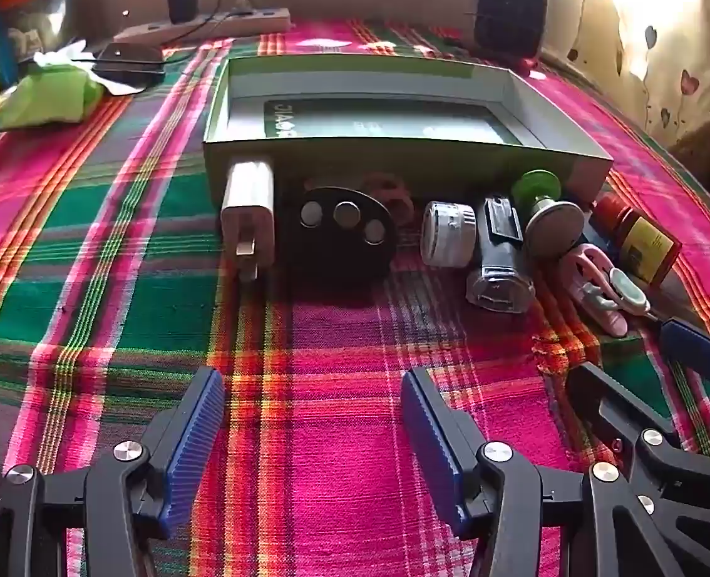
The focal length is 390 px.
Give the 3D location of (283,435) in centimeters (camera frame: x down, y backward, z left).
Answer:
(4.6, -11.4, 2.2)

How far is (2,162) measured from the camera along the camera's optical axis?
0.675ft

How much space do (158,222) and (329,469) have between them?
14.0cm

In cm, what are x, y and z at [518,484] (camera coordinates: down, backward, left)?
(3.9, -6.6, -3.4)

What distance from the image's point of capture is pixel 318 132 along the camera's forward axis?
23.3 cm

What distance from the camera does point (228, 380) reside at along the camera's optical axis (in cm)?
12.4

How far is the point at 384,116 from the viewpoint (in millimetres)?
259

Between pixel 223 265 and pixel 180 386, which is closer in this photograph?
pixel 180 386

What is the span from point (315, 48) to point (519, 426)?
425 millimetres

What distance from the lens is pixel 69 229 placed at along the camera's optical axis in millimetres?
164

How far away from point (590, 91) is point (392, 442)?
58.8cm

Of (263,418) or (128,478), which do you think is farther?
(263,418)

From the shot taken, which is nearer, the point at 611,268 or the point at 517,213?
the point at 611,268

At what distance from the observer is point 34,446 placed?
0.093 metres

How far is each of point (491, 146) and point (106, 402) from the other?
0.204 metres

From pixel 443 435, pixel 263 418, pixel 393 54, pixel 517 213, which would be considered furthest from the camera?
pixel 393 54

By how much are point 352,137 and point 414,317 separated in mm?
84

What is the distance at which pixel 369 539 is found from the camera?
95 mm

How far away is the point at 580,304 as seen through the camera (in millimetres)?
163

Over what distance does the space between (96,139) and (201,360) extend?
21.8 centimetres

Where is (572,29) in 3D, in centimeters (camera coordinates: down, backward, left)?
(-48.0, -52.6, -43.4)

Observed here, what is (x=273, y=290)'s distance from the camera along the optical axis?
5.96 inches

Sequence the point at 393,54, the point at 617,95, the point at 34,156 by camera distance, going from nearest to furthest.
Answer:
1. the point at 34,156
2. the point at 393,54
3. the point at 617,95
